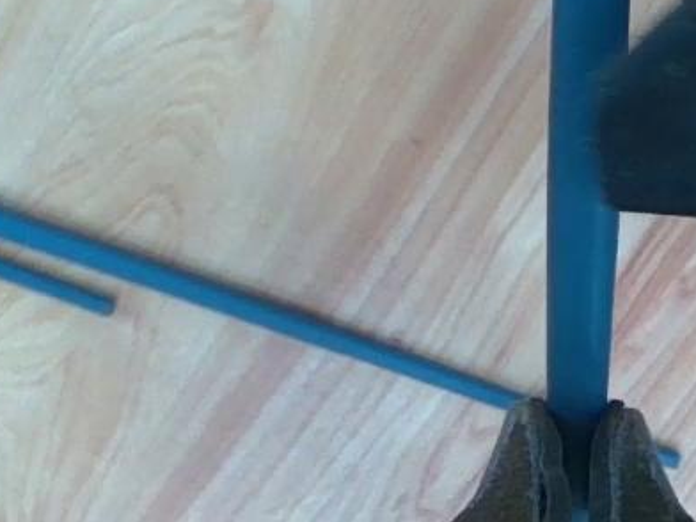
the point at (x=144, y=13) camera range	27 cm.
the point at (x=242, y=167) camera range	28 cm.
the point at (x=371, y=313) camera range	28 cm.
